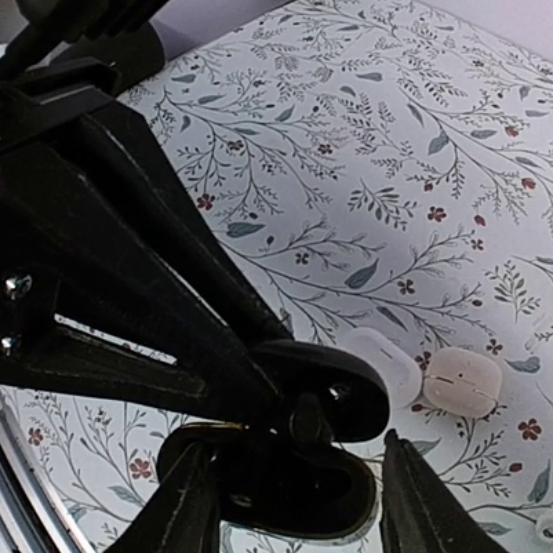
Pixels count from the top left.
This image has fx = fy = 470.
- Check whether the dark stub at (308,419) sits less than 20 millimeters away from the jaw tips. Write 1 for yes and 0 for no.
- 1
